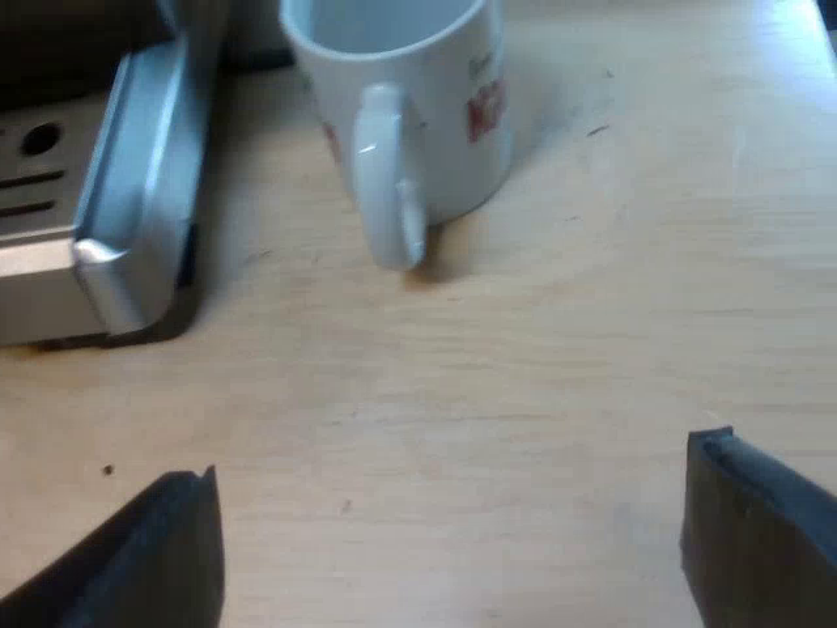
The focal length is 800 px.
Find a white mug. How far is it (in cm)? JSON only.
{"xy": [406, 105], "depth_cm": 29.1}
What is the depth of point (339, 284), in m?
0.35
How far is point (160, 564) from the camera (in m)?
0.09
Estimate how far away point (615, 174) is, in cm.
35.5
